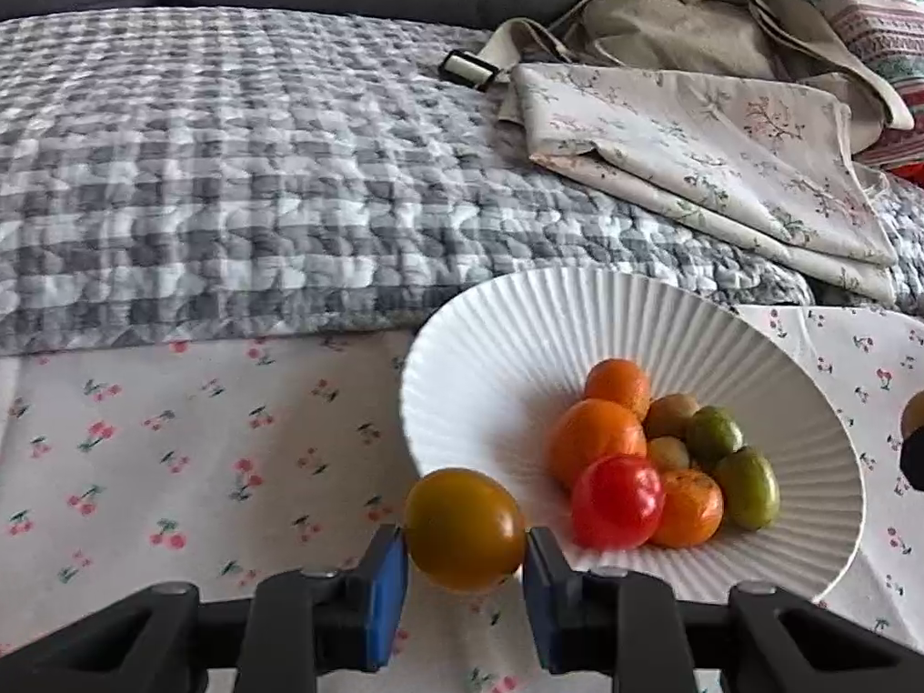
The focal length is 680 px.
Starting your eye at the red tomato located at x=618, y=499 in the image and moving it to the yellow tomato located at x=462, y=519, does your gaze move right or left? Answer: Left.
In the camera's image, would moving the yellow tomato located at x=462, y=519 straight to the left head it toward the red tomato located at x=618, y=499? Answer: No.
